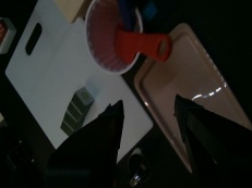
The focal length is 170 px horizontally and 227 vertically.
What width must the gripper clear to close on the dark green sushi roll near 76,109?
0.042 m
